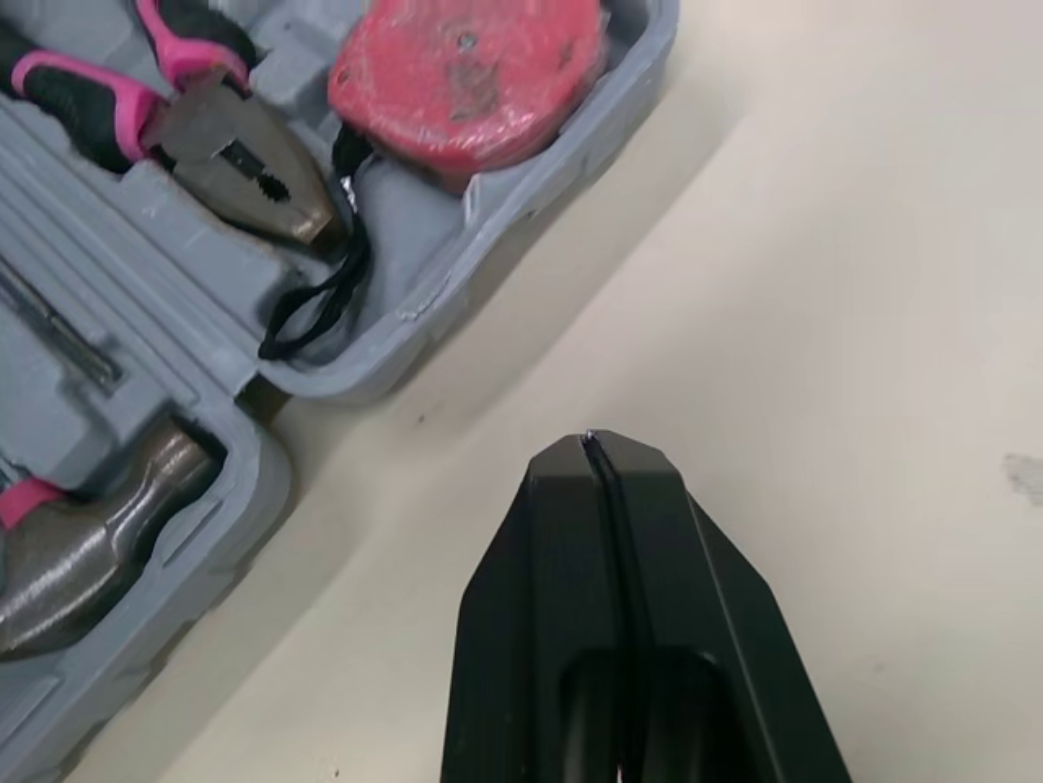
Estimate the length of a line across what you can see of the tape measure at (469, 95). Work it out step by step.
Actual span ≈ 5.8 cm
Edges: (328, 95), (584, 95)
Apparent span = 584 - 328 = 256 px
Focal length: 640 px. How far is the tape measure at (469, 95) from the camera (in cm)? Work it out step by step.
Depth = focal length * actual span / apparent span = 640 * 5.8 / 256 = 14.5 cm
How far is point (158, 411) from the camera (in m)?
0.138
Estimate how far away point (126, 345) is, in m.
0.141
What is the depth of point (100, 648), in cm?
12.2
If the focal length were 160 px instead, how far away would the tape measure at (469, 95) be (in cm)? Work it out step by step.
Depth = focal length * actual span / apparent span = 160 * 5.8 / 256 = 3.6 cm
